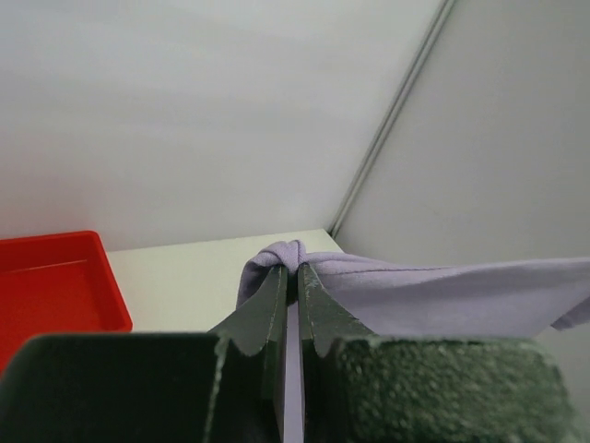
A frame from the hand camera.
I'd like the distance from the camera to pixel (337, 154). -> 42.1in
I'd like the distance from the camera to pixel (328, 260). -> 6.1in
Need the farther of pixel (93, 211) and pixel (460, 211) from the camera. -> pixel (460, 211)
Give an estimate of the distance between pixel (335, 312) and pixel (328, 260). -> 2.5in
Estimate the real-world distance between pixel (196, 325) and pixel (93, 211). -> 13.2in
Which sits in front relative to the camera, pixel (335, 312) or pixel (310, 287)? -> pixel (335, 312)
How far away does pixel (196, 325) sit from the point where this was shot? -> 30.8in
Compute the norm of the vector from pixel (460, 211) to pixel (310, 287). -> 36.6in
